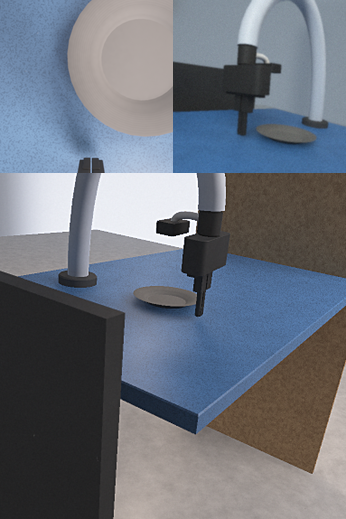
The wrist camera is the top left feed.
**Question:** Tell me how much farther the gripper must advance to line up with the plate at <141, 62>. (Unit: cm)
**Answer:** 0.8 cm.

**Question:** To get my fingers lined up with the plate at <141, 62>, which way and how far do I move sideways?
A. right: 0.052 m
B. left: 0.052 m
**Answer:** A.

